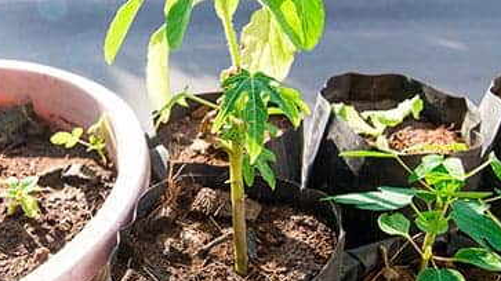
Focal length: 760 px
Measured along its longest side, the green leaf located at [378, 199] is about 1.8 in.
The real width of the plant stem located at [239, 210] is roughly 0.3 in.
The actual distance between the plant stem located at [239, 210] and the green leaf located at [378, 199] is close to 3.1 in.
